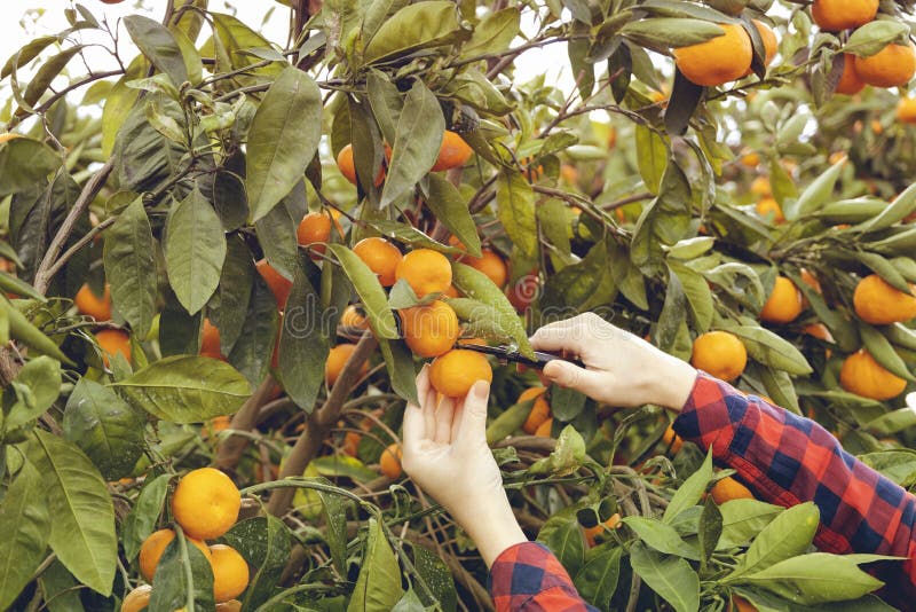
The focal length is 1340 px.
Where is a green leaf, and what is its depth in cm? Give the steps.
Location: (77, 511)
Opposite edges: (45, 431), (107, 596)
Span in the image = sqrt((107 - 45)^2 + (596 - 431)^2) = 176 px
Physical span ≈ 13.5 cm
Depth = focal length * physical span / span in the image = 1340 * 13.5 / 176 = 102.8 cm
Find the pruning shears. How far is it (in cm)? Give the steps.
Location: (519, 357)
Opposite edges: (456, 347), (584, 366)
Span in the image = sqrt((584 - 456)^2 + (366 - 347)^2) = 129 px
Physical span ≈ 11.6 cm
Depth = focal length * physical span / span in the image = 1340 * 11.6 / 129 = 120.5 cm
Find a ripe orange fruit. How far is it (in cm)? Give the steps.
Location: (717, 57)
Opposite edges: (681, 71), (750, 45)
Span in the image = sqrt((750 - 681)^2 + (71 - 45)^2) = 74 px
Physical span ≈ 6.8 cm
Depth = focal length * physical span / span in the image = 1340 * 6.8 / 74 = 123.1 cm
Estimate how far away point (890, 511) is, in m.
1.212
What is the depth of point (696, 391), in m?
1.258
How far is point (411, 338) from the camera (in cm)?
116.4
